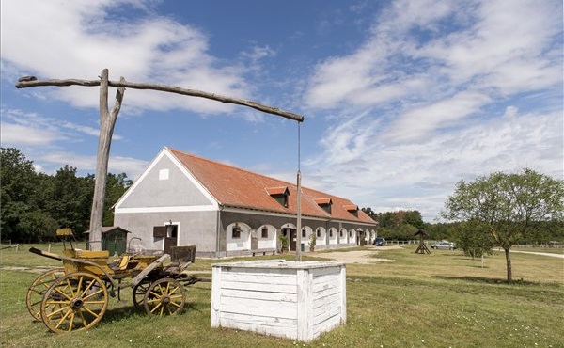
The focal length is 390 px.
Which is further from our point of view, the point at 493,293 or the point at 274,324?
the point at 493,293

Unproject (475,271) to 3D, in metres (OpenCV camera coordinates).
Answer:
(10.60, 5.34, 21.47)

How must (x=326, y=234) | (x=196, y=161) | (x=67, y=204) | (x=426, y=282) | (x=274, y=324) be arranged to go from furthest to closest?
(x=67, y=204) → (x=326, y=234) → (x=196, y=161) → (x=426, y=282) → (x=274, y=324)

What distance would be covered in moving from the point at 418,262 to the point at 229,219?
12.9m

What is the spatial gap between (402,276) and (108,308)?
41.3 ft

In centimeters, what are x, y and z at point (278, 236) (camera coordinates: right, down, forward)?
(-25, 478, 2991)

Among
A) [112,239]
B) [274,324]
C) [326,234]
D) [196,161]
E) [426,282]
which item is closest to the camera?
[274,324]

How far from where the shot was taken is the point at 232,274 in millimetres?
6852

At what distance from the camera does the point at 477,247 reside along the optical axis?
16.7 m

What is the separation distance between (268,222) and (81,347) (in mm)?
23292

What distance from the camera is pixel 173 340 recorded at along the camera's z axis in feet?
20.1

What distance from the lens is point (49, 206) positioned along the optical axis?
5706 cm

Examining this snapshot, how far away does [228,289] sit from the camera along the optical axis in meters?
6.86

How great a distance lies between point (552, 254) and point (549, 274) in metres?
28.2

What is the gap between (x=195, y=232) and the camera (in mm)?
24219

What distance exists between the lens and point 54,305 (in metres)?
6.90

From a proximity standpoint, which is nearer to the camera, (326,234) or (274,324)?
(274,324)

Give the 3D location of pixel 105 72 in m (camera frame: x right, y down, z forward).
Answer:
(-4.03, -2.31, 8.95)

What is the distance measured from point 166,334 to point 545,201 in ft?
51.4

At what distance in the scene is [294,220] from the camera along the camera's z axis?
3272 centimetres

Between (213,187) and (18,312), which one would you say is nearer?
(18,312)

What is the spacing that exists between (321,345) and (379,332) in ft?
4.98

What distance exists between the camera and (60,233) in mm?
7078
